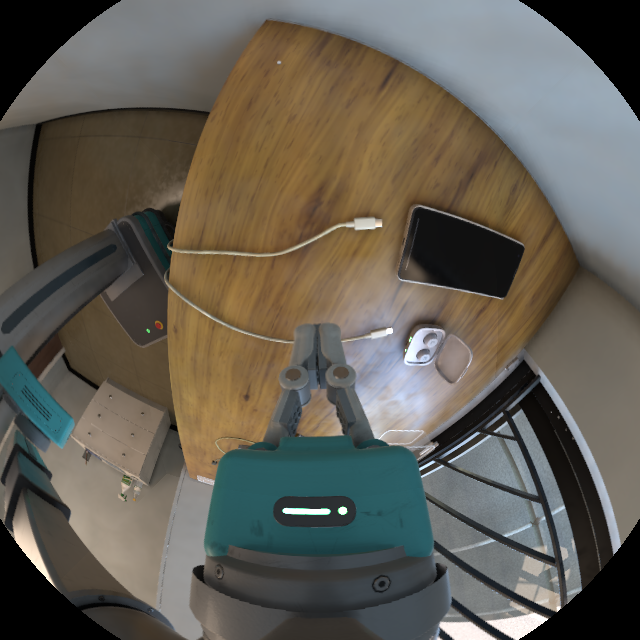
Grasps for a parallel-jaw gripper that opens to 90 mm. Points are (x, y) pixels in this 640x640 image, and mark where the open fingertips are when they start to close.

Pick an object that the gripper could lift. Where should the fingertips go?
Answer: [[454, 292], [479, 217]]

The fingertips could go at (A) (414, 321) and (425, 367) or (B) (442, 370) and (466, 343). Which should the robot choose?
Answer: A

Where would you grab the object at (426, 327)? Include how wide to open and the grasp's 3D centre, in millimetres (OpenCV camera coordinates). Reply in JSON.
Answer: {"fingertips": [[399, 361], [460, 331]], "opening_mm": 90, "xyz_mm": [142, 34, 264]}

